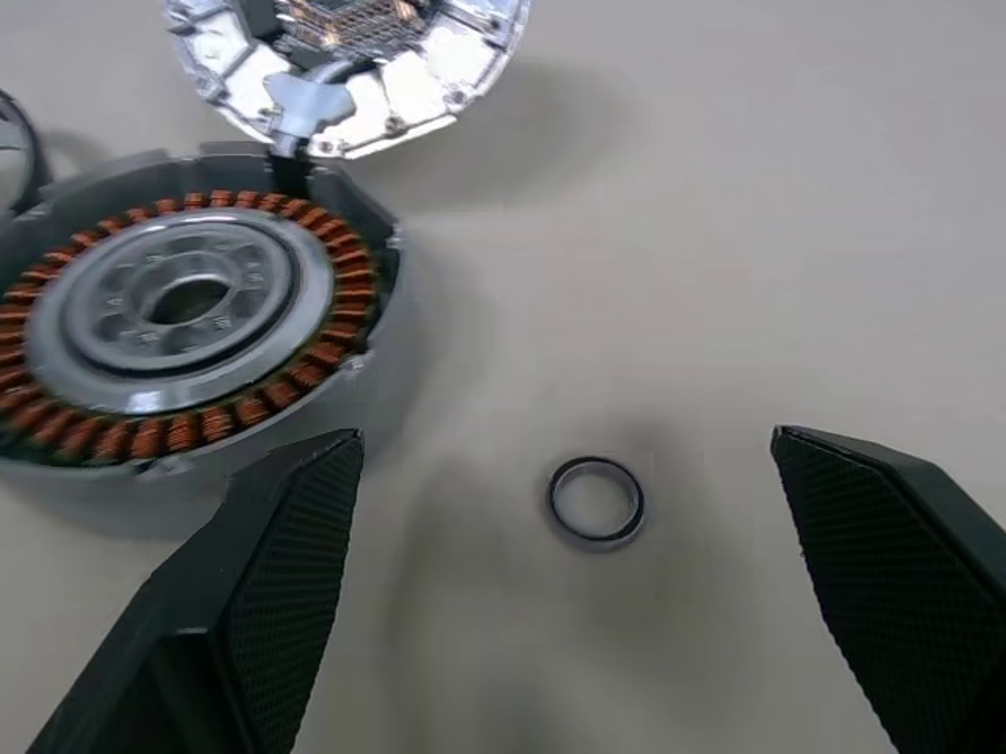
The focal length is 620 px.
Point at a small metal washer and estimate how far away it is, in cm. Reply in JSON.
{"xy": [588, 464], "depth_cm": 12.7}
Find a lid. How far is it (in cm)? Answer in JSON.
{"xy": [348, 79], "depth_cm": 14.9}
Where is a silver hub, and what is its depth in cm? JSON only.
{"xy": [190, 305], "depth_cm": 13.2}
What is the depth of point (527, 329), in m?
0.148
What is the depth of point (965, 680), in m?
0.061
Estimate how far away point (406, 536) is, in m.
0.119
